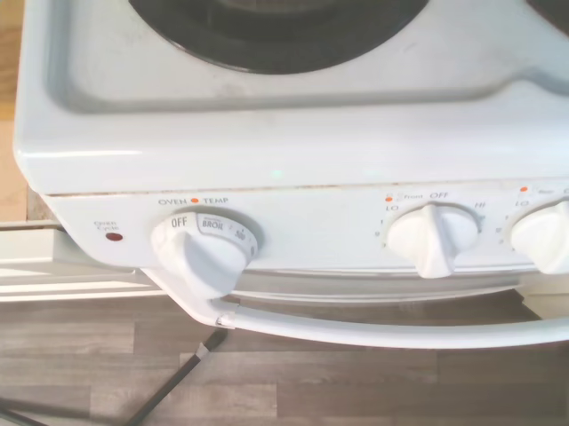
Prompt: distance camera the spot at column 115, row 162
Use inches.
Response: 10.9 in

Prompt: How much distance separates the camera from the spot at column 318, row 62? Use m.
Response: 0.275 m

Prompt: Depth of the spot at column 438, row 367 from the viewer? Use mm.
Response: 1153 mm

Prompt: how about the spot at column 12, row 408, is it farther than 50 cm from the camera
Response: yes

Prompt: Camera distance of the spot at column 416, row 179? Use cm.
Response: 27.5 cm

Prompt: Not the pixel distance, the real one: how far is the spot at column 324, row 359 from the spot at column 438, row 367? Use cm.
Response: 24.4 cm

